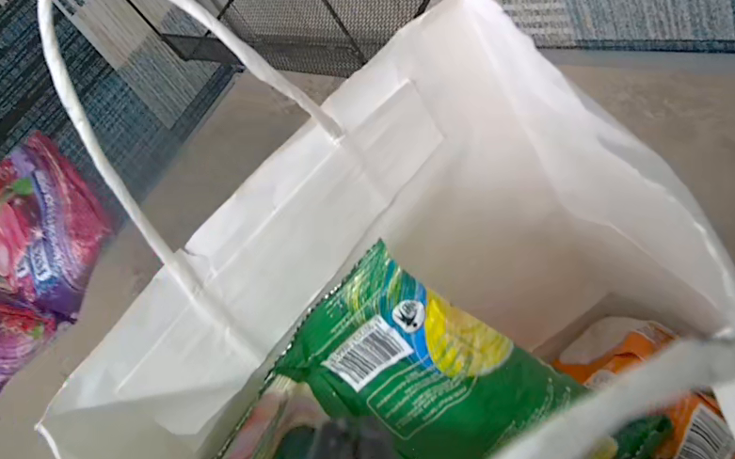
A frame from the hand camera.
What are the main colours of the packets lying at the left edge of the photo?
Pink and purple
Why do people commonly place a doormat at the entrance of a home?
A doormat allows people to wipe dirt and moisture from their shoes before entering.
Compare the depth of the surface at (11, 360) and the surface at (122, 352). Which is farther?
The surface at (11, 360)
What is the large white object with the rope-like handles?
It is a white paper carrier bag.
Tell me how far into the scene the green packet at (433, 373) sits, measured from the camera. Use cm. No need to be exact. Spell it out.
Twenty-five centimetres
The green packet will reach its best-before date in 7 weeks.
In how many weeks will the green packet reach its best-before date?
The green packet will reach its best-before date in 7 weeks.
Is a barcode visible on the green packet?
Yes, it is visible
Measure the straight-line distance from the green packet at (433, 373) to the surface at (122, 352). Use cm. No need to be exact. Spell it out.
Eleven centimetres
